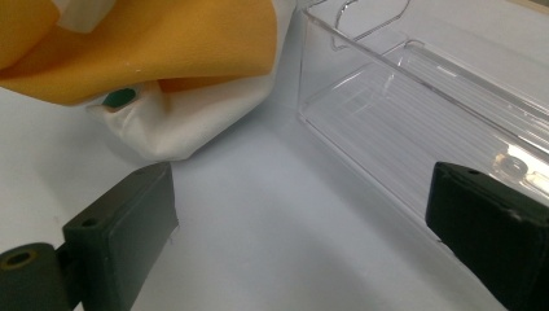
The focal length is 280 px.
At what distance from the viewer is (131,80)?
0.151 m

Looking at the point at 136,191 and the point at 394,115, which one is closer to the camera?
the point at 136,191

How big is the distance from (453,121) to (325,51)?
4.73 inches

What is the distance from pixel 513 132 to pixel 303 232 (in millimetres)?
167

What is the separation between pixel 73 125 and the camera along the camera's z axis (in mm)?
204

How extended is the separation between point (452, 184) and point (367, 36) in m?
0.231

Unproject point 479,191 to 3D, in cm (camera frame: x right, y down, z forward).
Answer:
(5.4, 1.0, 7.4)

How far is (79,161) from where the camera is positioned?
185 mm

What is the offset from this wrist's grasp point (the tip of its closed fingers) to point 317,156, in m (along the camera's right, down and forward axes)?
(0.020, -0.006, 0.074)

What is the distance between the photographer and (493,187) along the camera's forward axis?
7.5cm

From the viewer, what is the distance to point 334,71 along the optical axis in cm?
23.6

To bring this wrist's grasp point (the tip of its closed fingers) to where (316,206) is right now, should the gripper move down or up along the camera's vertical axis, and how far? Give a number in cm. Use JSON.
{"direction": "down", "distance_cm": 2.4}

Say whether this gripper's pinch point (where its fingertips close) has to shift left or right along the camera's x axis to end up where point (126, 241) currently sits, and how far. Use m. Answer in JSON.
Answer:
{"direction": "left", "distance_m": 0.044}

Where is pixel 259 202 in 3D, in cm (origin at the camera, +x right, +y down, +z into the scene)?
(-0.9, 2.8, 16.7)

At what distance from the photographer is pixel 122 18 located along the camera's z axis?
0.161m

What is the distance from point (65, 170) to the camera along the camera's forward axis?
18.1 centimetres

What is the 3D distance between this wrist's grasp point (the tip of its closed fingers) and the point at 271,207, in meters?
0.059

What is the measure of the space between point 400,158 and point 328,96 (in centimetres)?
7.2

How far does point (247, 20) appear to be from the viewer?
159 mm

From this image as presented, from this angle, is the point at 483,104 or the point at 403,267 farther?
the point at 483,104

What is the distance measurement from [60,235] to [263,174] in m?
0.120

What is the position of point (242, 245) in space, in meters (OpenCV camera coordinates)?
(-0.017, 0.049, 0.152)

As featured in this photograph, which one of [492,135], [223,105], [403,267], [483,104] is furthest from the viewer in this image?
[483,104]

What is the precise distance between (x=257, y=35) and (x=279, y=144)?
7.0 cm

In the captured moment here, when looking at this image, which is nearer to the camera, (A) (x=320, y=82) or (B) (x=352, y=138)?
(B) (x=352, y=138)

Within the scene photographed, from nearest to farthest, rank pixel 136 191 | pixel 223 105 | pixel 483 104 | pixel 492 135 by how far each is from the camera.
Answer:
pixel 136 191 < pixel 223 105 < pixel 492 135 < pixel 483 104

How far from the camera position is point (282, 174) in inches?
7.03
